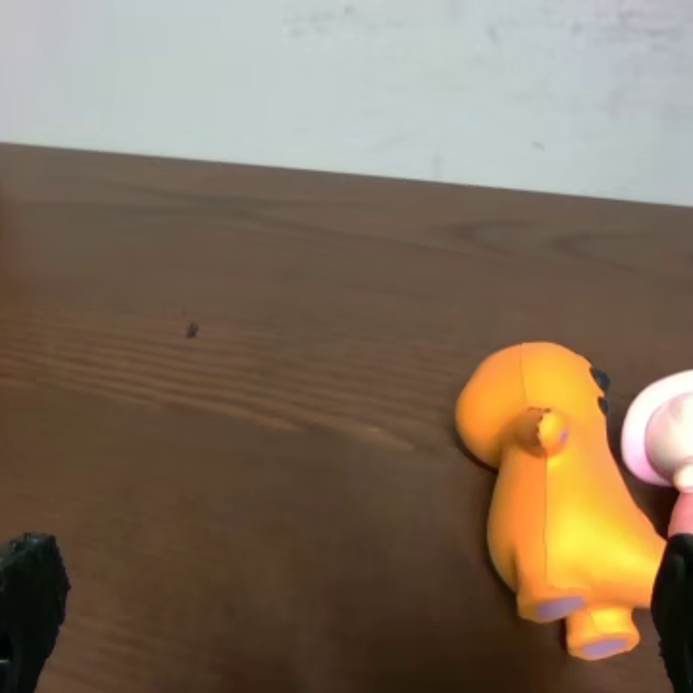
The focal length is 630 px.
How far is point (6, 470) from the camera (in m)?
0.310
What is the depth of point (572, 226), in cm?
53.2
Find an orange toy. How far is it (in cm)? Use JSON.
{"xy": [578, 547], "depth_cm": 22.3}
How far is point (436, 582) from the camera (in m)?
0.265
